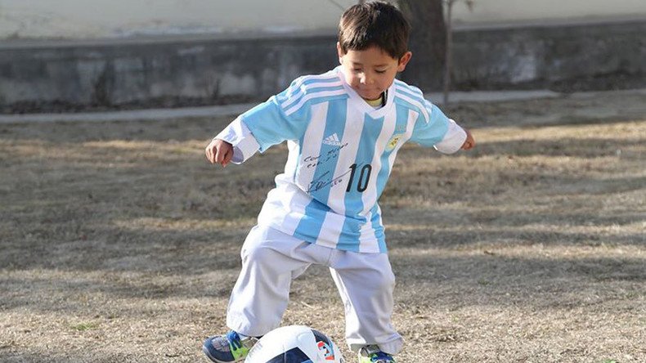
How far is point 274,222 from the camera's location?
710 centimetres

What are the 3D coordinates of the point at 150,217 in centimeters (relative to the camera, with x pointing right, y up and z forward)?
(-110, -23, 1351)

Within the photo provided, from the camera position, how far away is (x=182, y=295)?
10.2 meters

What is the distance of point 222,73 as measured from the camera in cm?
2209

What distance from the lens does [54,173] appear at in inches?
642

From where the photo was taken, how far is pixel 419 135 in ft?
24.7

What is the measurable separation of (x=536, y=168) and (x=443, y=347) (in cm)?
749

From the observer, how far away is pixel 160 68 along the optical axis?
2183 centimetres

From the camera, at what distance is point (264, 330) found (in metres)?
7.21

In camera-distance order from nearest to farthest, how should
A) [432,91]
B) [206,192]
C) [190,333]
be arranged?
[190,333] < [206,192] < [432,91]

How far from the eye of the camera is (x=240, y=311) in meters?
7.21

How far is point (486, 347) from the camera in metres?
8.42

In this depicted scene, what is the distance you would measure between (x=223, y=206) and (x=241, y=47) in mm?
8182

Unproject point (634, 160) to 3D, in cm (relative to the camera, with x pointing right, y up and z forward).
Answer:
(234, 16, 1598)

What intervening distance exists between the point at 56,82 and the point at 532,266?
1150 cm

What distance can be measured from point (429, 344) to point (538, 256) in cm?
280

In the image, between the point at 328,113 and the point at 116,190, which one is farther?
the point at 116,190

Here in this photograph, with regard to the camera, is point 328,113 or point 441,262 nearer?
point 328,113

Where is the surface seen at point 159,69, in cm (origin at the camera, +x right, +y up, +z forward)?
(-168, 115, 2186)

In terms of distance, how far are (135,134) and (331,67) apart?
141 inches

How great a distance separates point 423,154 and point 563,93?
5855 millimetres

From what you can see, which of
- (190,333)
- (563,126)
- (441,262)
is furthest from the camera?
(563,126)
